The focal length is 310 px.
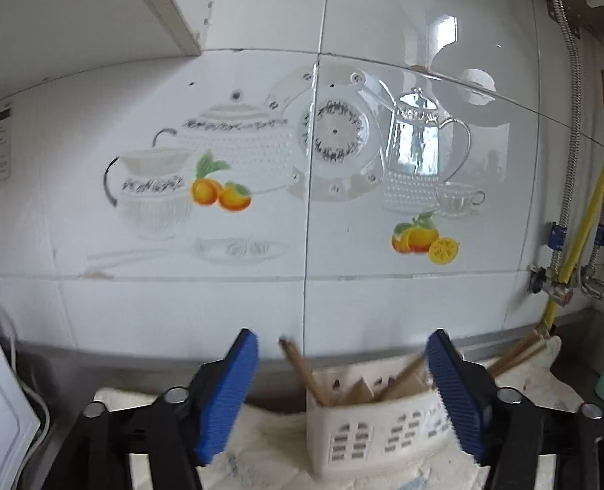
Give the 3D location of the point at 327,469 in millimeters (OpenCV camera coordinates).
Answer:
(20, 257, 283)

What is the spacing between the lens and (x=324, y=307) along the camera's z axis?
0.360 meters

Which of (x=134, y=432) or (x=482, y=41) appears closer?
(x=134, y=432)

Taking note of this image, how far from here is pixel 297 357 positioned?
0.708ft

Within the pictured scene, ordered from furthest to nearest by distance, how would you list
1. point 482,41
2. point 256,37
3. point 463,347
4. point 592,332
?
point 592,332
point 463,347
point 482,41
point 256,37

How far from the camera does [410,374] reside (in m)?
0.242

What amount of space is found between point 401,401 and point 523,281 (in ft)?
1.016

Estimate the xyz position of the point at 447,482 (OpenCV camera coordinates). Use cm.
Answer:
(16.9, 29.7, 26.4)

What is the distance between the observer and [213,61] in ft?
0.880

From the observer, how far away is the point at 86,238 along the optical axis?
29.8 centimetres

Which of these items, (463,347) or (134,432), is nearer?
(134,432)

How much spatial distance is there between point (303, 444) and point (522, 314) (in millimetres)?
415

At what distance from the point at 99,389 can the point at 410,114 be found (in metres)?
0.537

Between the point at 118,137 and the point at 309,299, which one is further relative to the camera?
the point at 309,299

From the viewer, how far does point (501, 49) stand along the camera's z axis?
29.1cm

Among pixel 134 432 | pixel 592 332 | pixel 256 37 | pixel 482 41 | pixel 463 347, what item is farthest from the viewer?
pixel 592 332

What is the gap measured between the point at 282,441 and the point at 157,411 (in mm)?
348

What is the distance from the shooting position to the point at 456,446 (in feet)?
1.045

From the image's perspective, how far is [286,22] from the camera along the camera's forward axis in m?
0.264

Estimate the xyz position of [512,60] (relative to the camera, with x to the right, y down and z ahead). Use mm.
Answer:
(282, -267, 296)

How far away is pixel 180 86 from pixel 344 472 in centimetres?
46.3

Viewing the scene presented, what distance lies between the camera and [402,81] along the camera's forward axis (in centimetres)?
29.7

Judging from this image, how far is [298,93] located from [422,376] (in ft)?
1.069
